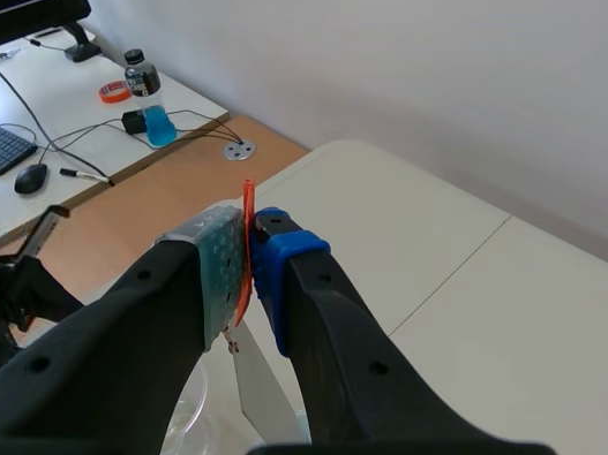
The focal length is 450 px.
From the lens, the spot at pixel (194, 48) is about 114.1 centimeters away.
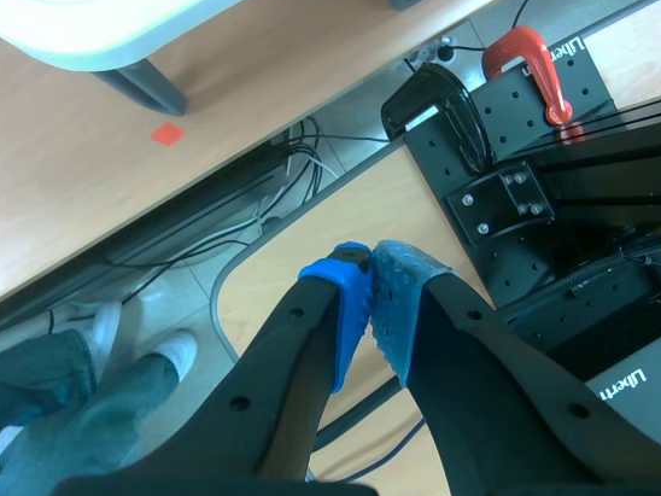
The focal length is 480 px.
From the lens, the spot at pixel (498, 145) is about 43.8 centimeters away.
